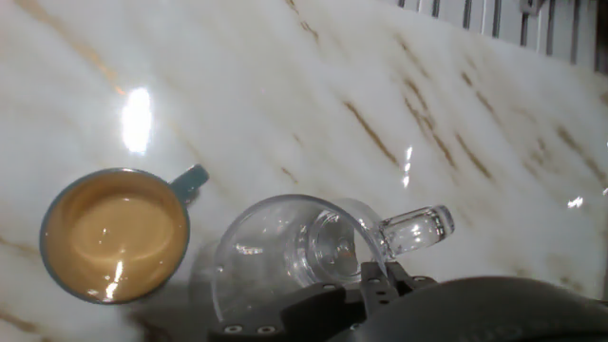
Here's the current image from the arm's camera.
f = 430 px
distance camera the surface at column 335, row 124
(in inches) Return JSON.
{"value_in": 17.1}
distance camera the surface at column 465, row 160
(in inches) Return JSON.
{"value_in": 19.3}
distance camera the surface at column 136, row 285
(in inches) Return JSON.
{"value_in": 11.3}
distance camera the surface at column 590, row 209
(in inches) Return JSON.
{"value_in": 22.0}
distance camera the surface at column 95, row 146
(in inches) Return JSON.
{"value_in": 13.9}
